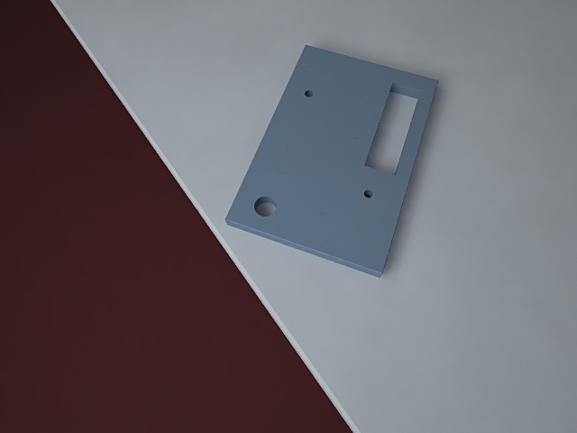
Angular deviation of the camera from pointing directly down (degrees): 22
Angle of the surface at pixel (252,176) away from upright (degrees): 90
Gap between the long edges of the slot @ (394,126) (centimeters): 2
